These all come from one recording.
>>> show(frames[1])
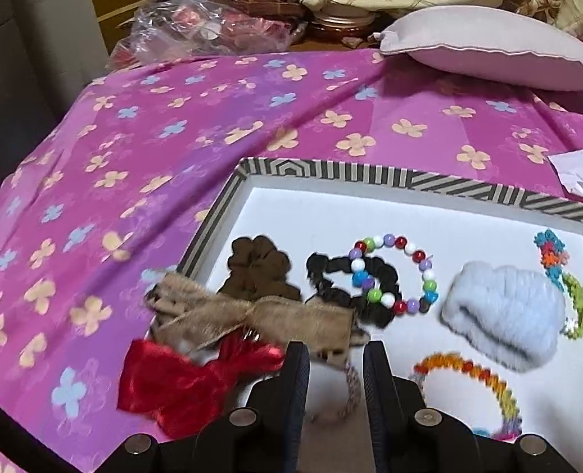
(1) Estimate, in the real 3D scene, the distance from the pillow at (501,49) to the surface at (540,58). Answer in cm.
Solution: 6.2 centimeters or so.
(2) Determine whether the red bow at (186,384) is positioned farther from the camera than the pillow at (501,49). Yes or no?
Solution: no
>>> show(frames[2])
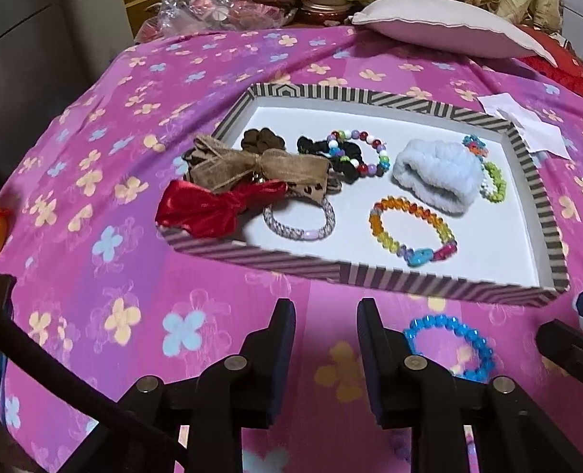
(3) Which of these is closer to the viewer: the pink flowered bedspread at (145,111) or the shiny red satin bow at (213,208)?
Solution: The shiny red satin bow is nearer the lens.
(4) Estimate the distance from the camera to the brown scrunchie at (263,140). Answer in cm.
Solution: That's 27.9 centimeters.
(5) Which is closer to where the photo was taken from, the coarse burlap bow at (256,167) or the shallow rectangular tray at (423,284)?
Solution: Should be the shallow rectangular tray.
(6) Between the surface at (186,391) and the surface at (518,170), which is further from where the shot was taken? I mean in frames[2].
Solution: The surface at (518,170), it's more distant.
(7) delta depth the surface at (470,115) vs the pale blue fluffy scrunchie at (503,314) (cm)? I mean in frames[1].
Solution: Depth difference is 21.6 centimeters.
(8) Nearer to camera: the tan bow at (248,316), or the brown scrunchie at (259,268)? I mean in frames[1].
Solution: The closer one is the tan bow.
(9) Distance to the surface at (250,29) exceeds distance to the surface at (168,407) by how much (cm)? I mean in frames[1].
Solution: Depth difference is 51.3 centimeters.
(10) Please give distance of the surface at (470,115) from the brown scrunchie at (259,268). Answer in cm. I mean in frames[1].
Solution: About 34.4 centimeters apart.
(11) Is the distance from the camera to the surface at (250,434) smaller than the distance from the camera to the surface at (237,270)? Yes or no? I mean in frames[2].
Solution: yes
